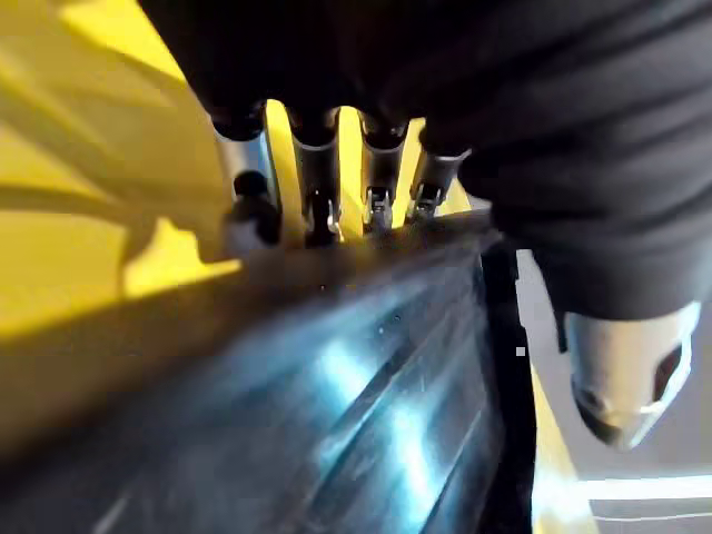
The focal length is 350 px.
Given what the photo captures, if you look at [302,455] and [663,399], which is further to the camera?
[663,399]

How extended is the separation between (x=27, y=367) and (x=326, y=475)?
6.7cm

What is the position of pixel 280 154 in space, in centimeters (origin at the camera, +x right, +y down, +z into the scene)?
(-3.7, -5.9, 15.6)

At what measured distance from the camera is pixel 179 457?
64mm

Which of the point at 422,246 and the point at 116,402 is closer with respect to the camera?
the point at 116,402

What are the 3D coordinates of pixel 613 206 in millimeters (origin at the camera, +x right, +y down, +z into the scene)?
(44, -14, 61)

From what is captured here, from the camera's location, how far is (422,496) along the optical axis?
0.111 metres

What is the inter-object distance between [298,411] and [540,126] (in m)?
0.075

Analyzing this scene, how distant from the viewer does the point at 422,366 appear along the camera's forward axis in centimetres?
11.8

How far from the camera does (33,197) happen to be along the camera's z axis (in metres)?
0.080

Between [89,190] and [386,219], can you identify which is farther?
[386,219]

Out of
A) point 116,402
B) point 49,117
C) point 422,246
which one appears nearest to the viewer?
point 116,402

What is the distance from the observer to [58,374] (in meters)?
0.065

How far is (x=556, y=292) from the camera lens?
0.095 m

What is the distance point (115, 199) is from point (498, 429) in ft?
0.529

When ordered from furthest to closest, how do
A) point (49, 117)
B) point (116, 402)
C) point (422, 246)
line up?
point (422, 246), point (49, 117), point (116, 402)

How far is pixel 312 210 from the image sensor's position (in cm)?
11.9

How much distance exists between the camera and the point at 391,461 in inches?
4.05

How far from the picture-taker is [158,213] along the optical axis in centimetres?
10.1

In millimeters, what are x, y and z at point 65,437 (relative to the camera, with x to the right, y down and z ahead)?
(-49, 25, 57)

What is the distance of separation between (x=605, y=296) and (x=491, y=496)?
0.334ft

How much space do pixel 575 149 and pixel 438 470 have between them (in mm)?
105

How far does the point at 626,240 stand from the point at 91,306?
112 mm
